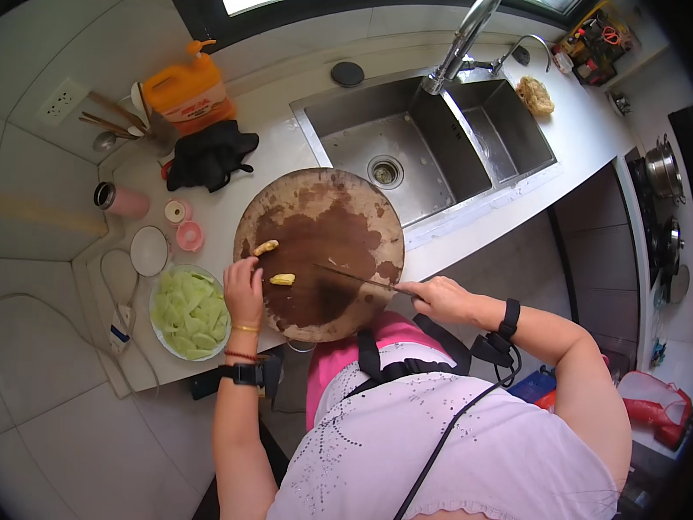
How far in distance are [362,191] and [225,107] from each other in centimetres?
35.2

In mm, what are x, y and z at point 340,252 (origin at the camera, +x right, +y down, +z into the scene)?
(-12, -14, 512)

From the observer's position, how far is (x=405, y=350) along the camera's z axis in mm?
377

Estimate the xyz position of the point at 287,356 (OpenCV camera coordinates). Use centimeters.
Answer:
(-29.0, 48.6, 125.4)

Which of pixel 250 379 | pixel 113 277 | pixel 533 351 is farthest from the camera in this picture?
pixel 113 277

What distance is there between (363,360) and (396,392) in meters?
0.081

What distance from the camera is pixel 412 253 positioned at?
0.564m

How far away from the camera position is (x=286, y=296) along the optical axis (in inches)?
19.55

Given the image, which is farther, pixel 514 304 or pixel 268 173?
pixel 268 173

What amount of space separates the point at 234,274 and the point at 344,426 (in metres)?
0.295

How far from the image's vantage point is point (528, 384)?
1308 mm

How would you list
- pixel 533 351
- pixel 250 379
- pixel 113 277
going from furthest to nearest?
pixel 113 277 > pixel 250 379 > pixel 533 351

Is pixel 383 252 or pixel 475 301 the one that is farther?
pixel 383 252

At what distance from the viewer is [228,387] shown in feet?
1.141

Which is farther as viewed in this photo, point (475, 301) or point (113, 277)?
point (113, 277)

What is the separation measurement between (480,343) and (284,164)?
19.91 inches

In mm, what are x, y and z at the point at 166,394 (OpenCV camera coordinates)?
(-546, 427, 612)

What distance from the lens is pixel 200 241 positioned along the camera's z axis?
1.652ft

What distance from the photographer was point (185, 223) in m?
0.488

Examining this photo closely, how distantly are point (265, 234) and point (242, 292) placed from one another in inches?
5.59

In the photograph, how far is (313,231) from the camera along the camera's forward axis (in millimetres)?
506

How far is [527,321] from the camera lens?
1.034 ft

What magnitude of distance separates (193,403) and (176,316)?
49.9 centimetres
